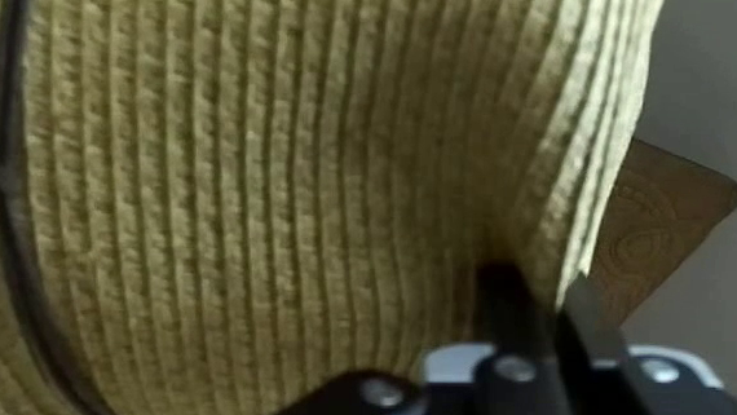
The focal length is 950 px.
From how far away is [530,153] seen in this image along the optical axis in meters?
0.145

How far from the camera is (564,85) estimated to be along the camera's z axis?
14.0 cm

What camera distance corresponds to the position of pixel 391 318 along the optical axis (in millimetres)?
161

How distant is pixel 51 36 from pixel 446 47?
0.057 metres

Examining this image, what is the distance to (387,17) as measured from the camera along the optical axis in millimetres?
139

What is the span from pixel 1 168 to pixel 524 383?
84 mm

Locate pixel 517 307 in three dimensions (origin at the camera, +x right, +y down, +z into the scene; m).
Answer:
(0.023, 0.016, 0.148)

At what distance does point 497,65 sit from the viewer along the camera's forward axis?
14.0cm

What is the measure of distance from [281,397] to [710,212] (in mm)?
843

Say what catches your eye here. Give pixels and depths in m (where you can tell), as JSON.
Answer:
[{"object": "straw hat", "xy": [170, 111], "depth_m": 0.141}, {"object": "dark band", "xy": [10, 73]}]

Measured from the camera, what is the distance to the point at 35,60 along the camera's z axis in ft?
0.454

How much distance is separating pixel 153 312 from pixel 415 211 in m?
0.047

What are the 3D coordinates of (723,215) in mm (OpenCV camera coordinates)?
(347, 8, 933)

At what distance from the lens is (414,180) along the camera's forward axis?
15.1 centimetres

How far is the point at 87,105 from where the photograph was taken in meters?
0.140
